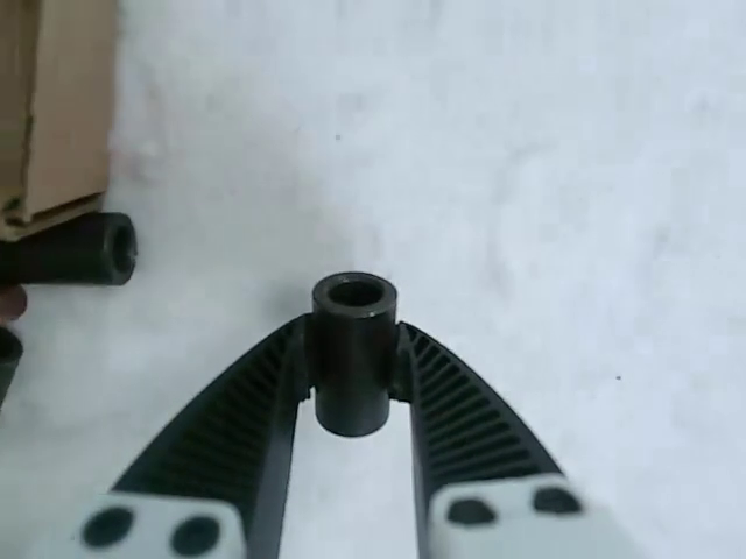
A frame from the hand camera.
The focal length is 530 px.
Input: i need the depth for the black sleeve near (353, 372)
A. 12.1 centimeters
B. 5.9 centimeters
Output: A. 12.1 centimeters
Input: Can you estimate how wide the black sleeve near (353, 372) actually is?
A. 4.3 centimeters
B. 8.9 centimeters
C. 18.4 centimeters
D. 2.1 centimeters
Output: D. 2.1 centimeters
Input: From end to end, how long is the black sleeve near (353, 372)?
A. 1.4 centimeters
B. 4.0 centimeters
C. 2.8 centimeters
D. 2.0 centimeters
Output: B. 4.0 centimeters
